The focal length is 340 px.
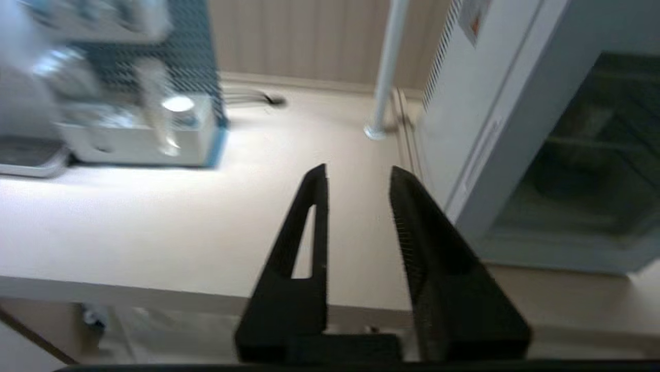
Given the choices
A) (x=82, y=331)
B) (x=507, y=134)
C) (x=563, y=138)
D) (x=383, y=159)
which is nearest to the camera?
(x=507, y=134)

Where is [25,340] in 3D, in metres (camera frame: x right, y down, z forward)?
(-0.679, 0.335, 0.751)

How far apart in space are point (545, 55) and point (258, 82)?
0.824m

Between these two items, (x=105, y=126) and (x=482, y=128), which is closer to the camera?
(x=482, y=128)

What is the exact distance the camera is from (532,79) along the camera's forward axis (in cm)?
37.0

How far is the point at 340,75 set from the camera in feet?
3.327

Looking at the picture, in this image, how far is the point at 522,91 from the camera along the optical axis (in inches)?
15.06

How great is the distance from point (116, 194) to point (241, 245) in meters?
0.298

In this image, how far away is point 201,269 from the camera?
0.578 metres

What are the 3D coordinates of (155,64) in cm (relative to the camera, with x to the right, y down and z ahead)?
(-35.5, -25.9, 68.4)

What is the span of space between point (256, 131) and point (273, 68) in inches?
10.14

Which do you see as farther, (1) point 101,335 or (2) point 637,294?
(1) point 101,335

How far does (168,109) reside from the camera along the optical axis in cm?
66.8

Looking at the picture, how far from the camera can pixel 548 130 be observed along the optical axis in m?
0.414

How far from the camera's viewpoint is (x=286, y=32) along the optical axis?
0.932 m

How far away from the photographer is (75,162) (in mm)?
740

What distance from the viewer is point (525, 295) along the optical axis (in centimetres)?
58.7

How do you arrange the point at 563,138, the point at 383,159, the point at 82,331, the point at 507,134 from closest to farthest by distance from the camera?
the point at 507,134, the point at 563,138, the point at 383,159, the point at 82,331

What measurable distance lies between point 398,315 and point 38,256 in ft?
2.055

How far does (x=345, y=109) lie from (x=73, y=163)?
673 millimetres

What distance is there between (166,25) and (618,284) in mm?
984

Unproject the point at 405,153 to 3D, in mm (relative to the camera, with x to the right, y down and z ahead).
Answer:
(184, -91, 814)

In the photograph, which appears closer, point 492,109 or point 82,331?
point 492,109
